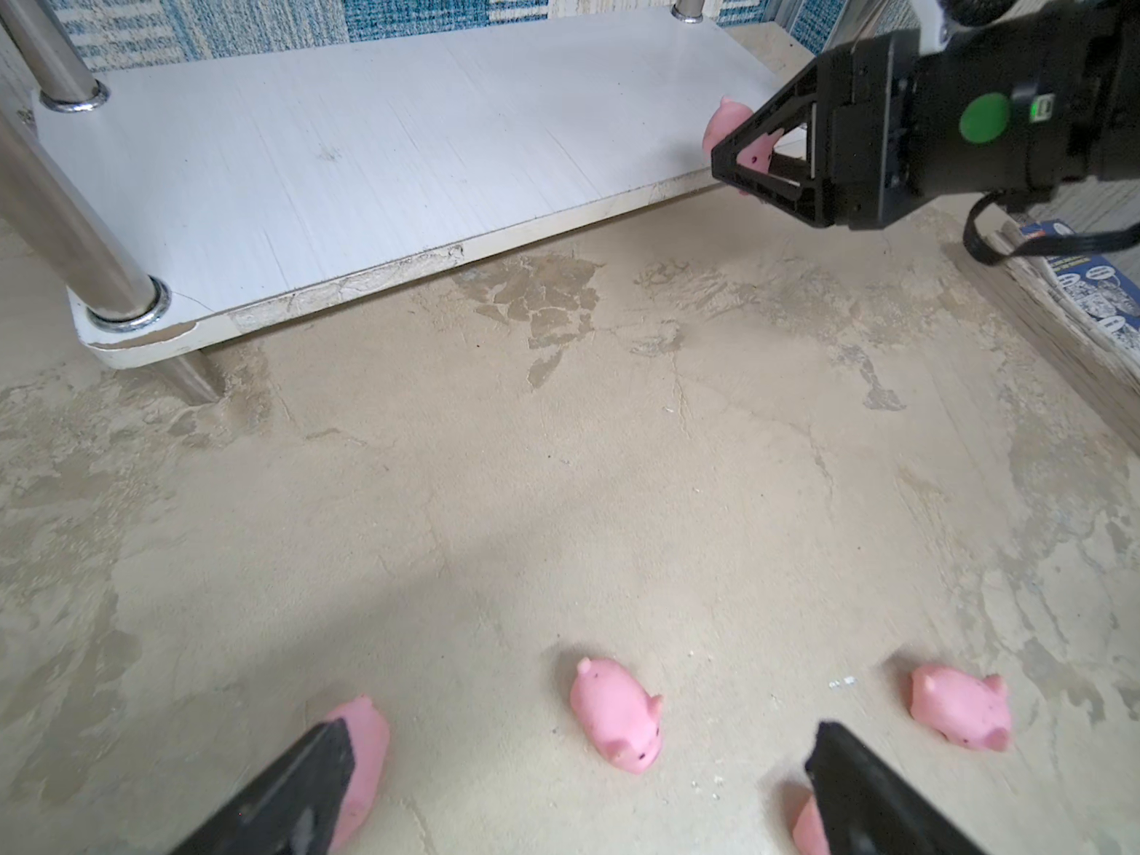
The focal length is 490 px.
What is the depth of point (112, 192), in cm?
24.7
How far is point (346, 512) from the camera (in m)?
0.255
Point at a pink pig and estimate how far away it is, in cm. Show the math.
Pixel: (620, 717)
Opposite edges: (574, 682), (660, 748)
Size in the image = √((660 - 574)² + (748 - 682)²) = 108 px
Physical size ≈ 4.4 cm
Depth = focal length × physical size / size in the image = 490 × 4.4 / 108 = 20.0 cm
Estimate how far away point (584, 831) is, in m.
0.208
